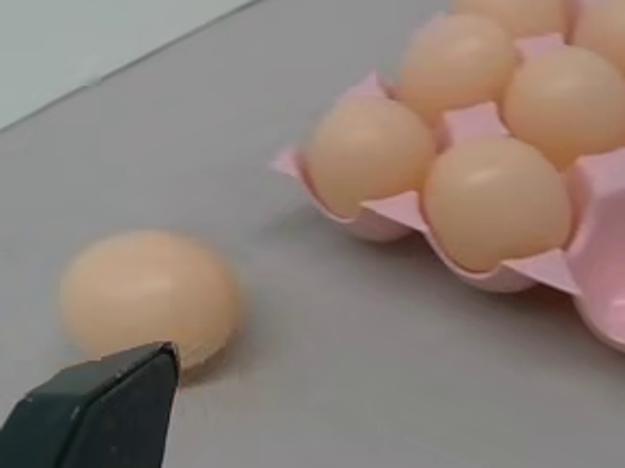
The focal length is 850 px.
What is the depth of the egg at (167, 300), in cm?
20.9
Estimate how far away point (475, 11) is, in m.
0.283
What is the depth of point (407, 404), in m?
0.219
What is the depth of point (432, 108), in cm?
25.7
